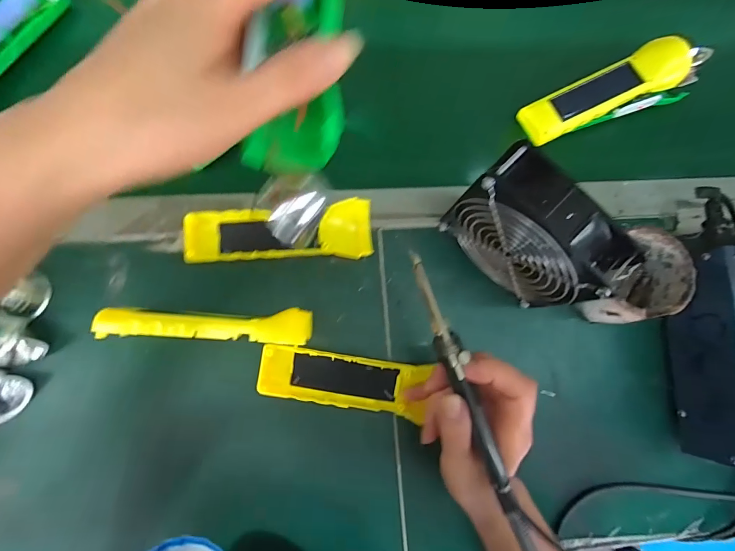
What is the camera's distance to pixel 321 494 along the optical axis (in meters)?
0.33

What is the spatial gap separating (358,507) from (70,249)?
0.33 m

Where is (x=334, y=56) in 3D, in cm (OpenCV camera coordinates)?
(-1.5, -9.5, 16.1)

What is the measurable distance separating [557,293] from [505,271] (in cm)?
4.8

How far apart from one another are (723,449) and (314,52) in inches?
16.26

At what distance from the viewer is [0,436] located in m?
0.29

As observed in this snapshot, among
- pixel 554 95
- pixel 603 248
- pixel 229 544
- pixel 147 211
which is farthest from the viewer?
pixel 554 95

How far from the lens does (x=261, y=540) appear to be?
0.31 metres

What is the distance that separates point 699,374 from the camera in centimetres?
32.4

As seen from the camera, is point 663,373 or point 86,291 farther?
point 663,373

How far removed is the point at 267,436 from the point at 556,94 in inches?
16.85

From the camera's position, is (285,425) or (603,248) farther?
(285,425)

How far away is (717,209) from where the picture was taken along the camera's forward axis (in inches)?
13.25

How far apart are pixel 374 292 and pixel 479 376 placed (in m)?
0.13

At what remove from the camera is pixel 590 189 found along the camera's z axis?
1.278ft

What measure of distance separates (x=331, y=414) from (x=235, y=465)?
9.3 cm

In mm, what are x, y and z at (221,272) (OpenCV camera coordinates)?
(-136, -2, 342)

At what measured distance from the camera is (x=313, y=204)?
8.53 inches

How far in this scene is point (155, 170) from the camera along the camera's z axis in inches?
5.64

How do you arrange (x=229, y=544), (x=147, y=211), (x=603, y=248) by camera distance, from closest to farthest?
(x=603, y=248)
(x=229, y=544)
(x=147, y=211)

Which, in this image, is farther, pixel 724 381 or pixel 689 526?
pixel 689 526

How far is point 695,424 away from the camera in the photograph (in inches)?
12.90

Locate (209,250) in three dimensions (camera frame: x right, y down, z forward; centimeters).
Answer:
(-14.1, -2.2, 32.6)
